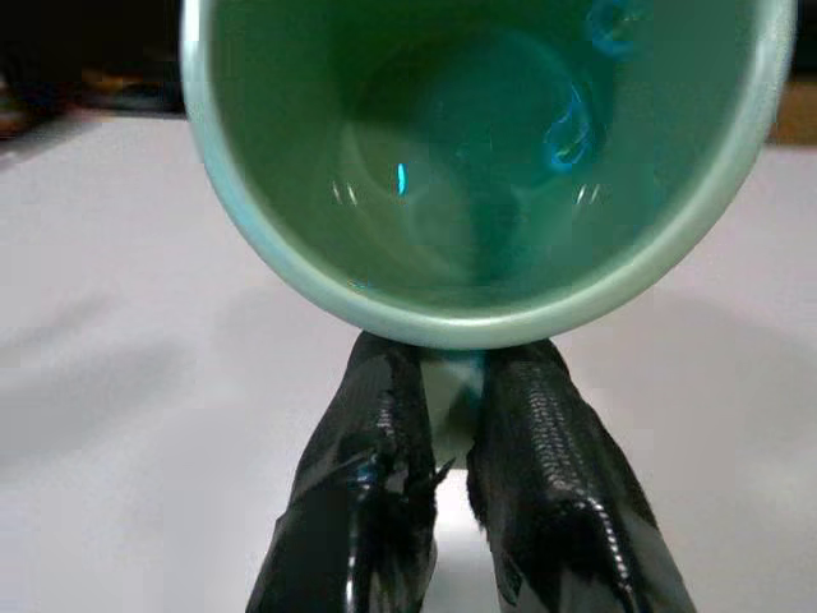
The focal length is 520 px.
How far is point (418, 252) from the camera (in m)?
0.133
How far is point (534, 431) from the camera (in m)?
0.064
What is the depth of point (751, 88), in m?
0.063
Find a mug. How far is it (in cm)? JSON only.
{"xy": [466, 173], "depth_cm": 13.1}
